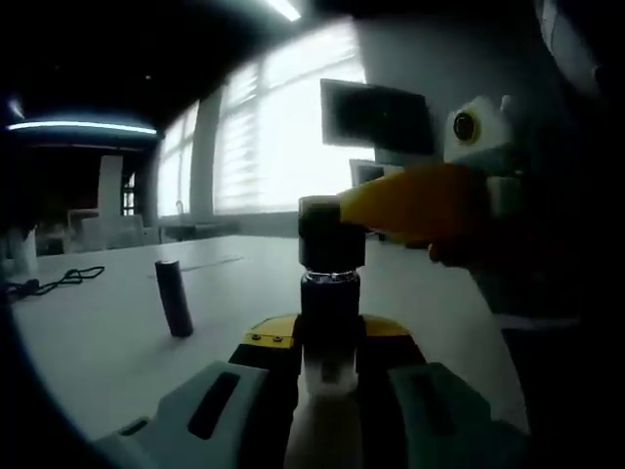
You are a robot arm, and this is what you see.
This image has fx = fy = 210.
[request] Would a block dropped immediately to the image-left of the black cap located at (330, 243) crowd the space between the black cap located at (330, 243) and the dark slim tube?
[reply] yes
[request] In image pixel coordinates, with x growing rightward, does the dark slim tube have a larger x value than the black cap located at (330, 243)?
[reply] no
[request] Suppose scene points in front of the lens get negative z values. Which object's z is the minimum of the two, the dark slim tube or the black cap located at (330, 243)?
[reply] the dark slim tube
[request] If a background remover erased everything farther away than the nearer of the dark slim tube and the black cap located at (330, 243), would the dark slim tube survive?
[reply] no
